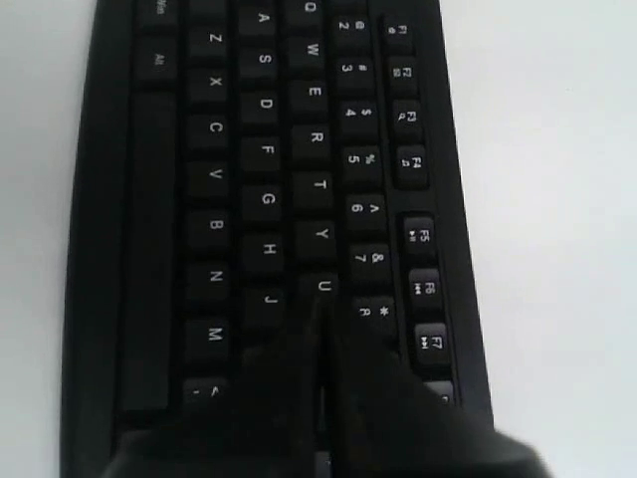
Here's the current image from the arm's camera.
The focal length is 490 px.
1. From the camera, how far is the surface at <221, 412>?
roughly 6.8 centimeters
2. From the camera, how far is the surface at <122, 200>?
roughly 17.7 centimeters
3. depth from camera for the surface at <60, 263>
roughly 18.6 centimeters
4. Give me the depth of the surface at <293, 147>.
roughly 18.3 centimeters
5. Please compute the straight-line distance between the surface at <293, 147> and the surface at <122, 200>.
roughly 6.4 centimeters
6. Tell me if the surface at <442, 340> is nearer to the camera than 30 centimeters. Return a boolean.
true
